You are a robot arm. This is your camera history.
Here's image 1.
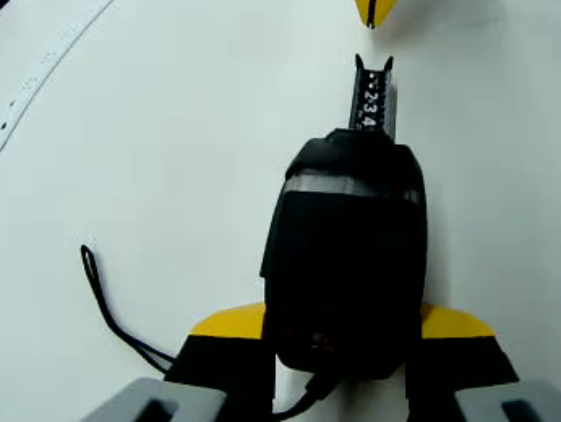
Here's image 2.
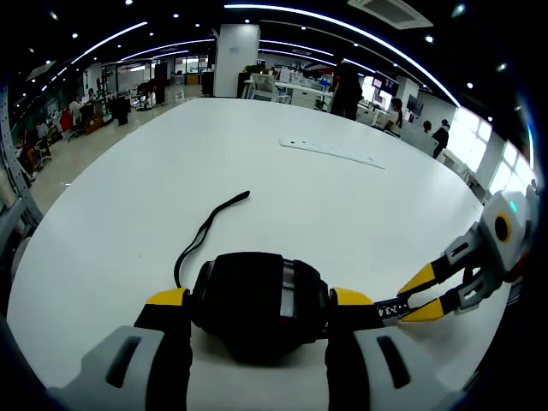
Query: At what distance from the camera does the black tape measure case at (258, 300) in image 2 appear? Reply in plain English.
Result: It's roughly 0.078 m from the lens.
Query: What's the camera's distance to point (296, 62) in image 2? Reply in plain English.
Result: Approximately 4.596 m.
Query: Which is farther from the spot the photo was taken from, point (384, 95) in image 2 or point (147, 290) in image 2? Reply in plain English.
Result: Point (384, 95) in image 2 is further away.
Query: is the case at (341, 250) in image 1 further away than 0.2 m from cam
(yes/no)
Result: No.
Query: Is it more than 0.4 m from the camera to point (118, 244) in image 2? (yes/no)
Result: No.
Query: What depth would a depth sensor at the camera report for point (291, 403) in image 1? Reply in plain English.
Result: About 0.143 m from the camera.
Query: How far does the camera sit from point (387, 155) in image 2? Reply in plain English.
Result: 0.520 m, roughly.
